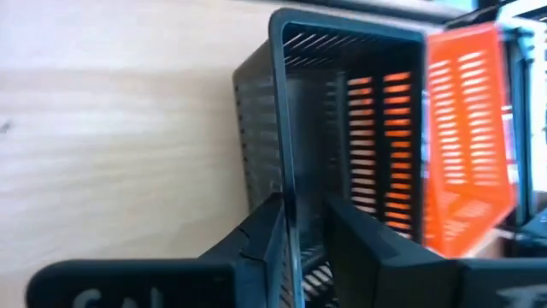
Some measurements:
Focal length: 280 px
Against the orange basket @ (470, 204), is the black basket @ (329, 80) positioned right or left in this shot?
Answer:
left
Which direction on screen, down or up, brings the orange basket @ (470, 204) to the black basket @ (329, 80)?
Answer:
up
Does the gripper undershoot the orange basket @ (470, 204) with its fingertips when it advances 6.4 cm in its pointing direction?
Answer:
Yep.
